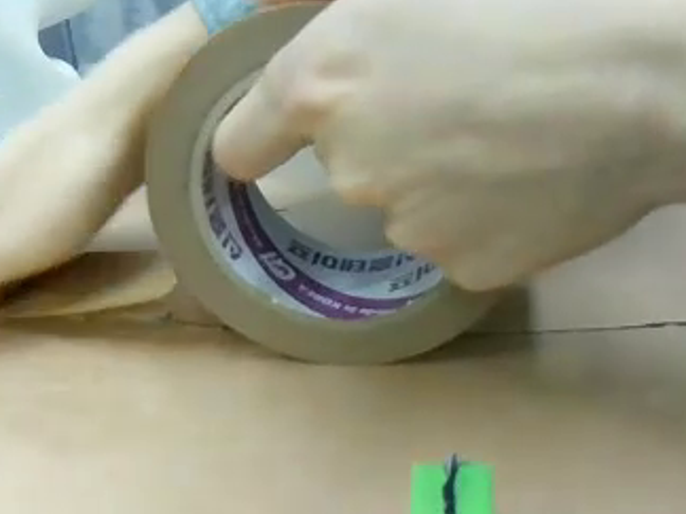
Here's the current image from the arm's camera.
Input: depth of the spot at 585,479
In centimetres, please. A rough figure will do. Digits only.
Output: 17
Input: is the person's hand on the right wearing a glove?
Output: No, that hand is bare.
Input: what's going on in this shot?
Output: Someone's hand is holding a big roll of packing tape against a brown cardboard surface along a seam, with another arm at the left.
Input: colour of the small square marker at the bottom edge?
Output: bright green
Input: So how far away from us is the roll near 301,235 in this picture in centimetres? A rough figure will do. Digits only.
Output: 25
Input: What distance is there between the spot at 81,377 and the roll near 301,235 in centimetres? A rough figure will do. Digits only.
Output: 9
